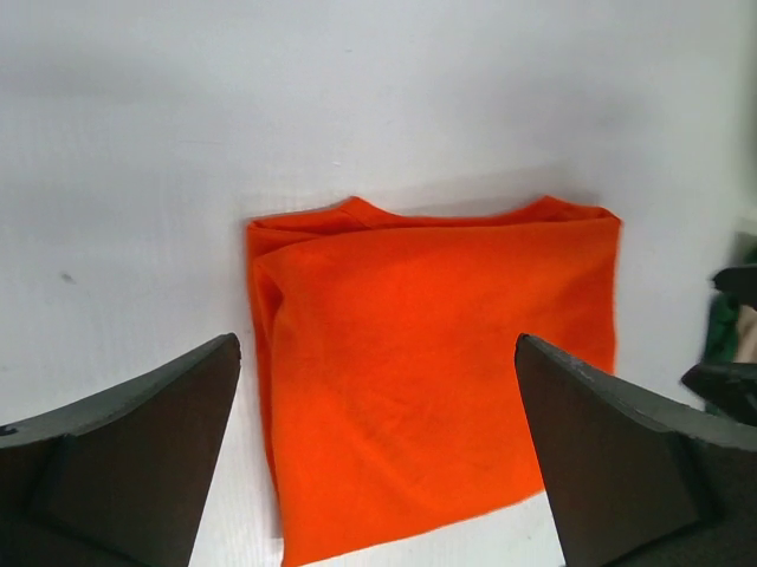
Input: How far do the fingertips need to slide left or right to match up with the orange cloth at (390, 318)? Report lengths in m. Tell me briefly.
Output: 0.007 metres right, more or less.
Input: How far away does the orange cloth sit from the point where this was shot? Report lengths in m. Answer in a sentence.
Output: It's 0.253 metres away.
